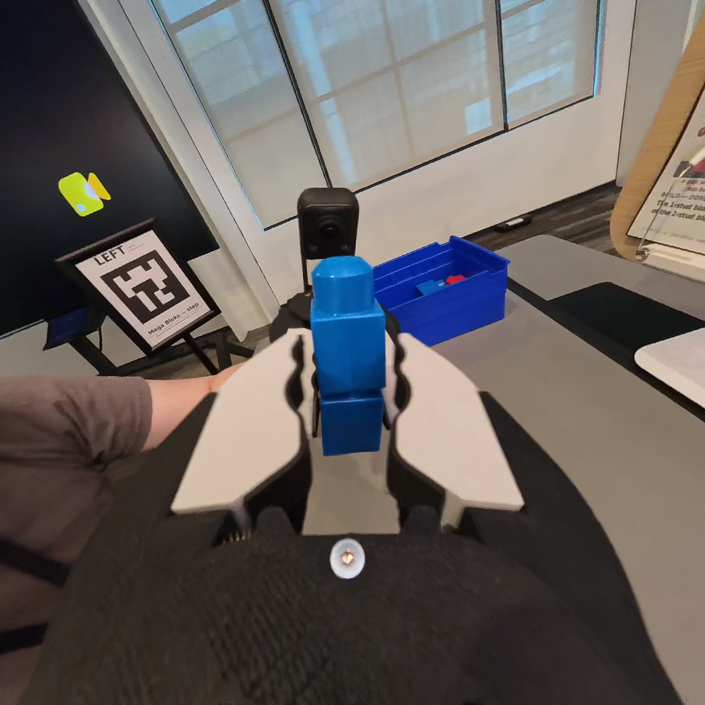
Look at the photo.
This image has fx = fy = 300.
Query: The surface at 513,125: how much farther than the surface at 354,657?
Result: approx. 243.3 centimeters
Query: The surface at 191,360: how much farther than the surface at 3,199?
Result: approx. 162.1 centimeters
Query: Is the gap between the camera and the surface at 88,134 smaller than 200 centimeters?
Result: yes
